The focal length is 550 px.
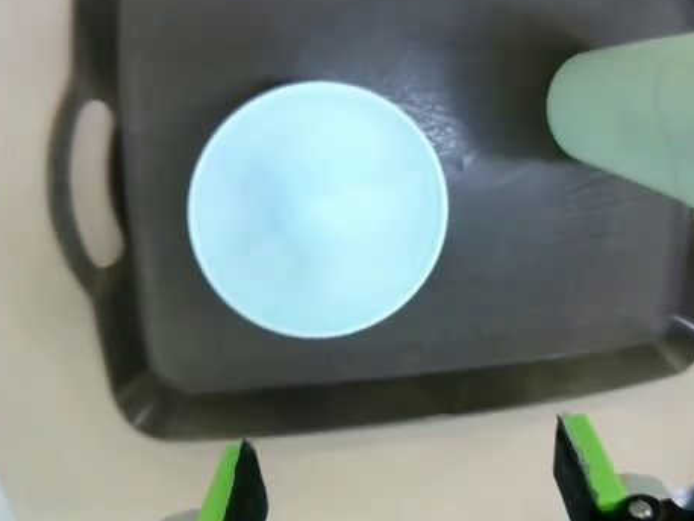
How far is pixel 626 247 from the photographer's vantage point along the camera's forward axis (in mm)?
355

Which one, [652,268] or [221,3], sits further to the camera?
[652,268]

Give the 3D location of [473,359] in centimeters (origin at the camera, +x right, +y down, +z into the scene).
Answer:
(8.1, 6.4, 34.5)

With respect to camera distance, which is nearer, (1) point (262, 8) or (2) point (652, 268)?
(1) point (262, 8)

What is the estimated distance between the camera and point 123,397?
29.3 centimetres

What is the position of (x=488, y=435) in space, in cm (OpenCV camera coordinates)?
(10.5, 13.1, 38.7)

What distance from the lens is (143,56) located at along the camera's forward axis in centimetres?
24.5

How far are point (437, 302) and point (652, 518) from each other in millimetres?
242

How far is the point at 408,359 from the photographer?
1.084 ft

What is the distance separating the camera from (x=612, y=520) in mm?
90

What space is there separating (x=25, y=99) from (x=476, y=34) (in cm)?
24.2

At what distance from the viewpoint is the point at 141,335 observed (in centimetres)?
28.8

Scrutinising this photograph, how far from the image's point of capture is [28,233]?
255 millimetres

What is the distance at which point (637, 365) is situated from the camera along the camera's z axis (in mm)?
366

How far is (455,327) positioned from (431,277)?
39mm

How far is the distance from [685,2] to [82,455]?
506 mm

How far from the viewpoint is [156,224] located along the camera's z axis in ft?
0.894

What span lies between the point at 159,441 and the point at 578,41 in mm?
355

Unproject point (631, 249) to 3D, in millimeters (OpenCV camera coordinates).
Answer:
(202, -7, 356)

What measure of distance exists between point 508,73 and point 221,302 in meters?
0.206
